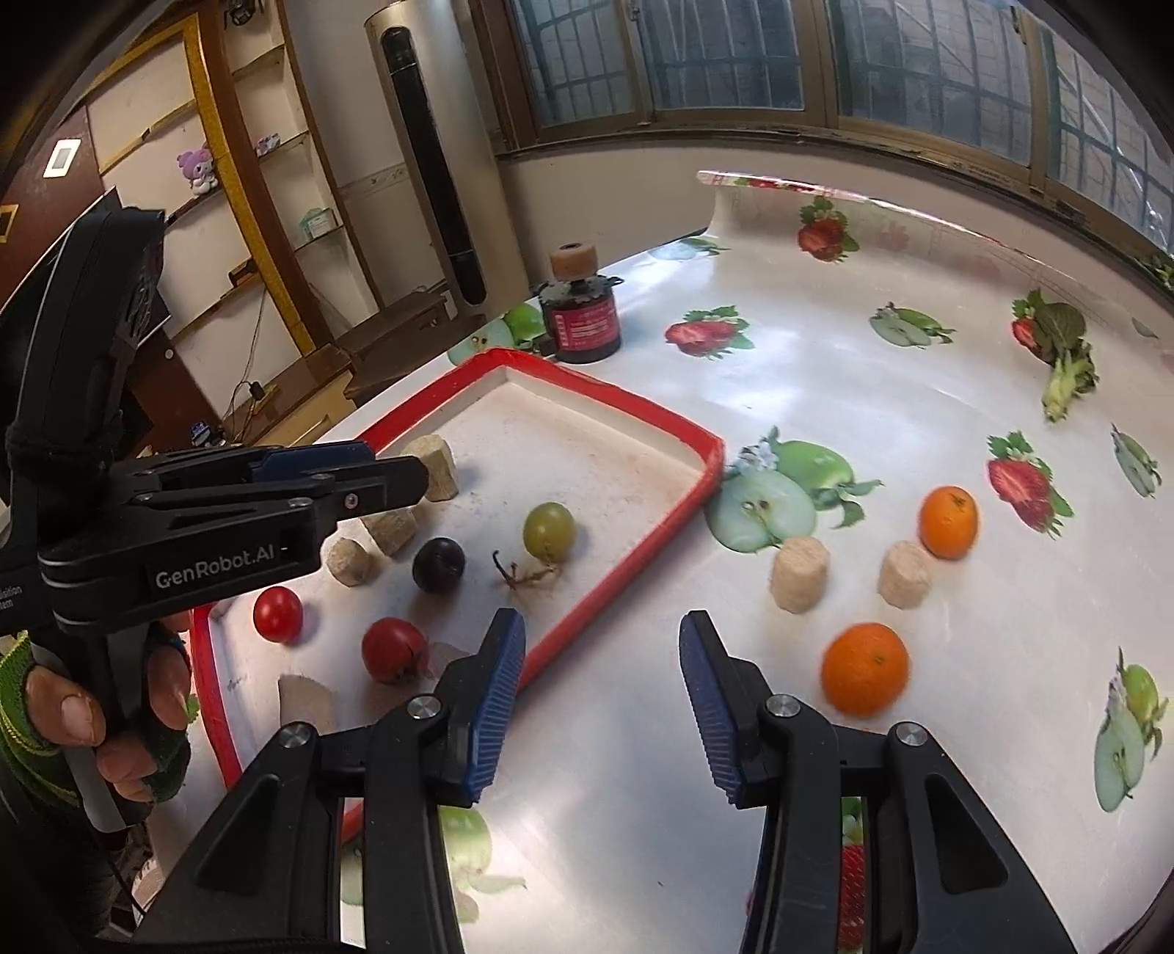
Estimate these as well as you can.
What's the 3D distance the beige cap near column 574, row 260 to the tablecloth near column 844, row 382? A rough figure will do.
Approximately 208mm.

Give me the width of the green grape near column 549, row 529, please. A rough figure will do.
Approximately 25mm.

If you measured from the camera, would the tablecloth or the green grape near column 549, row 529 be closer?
The green grape.

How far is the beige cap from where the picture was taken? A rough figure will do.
Approximately 281mm.

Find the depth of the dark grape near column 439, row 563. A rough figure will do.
Approximately 206mm.

